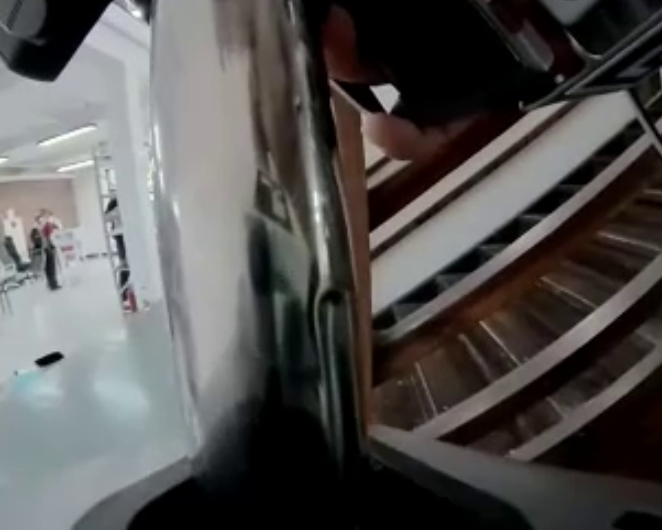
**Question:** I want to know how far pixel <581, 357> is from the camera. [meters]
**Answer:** I'd estimate 0.44 meters.

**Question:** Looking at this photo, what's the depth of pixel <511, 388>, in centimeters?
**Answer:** The depth is 47 centimeters.

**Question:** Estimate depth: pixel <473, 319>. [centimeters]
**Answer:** Roughly 43 centimeters from the viewpoint.

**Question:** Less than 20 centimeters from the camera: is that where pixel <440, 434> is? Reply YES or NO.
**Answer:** NO.

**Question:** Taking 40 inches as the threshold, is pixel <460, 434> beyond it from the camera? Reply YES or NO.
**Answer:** NO.

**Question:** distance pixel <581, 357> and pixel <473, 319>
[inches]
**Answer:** roughly 8 inches

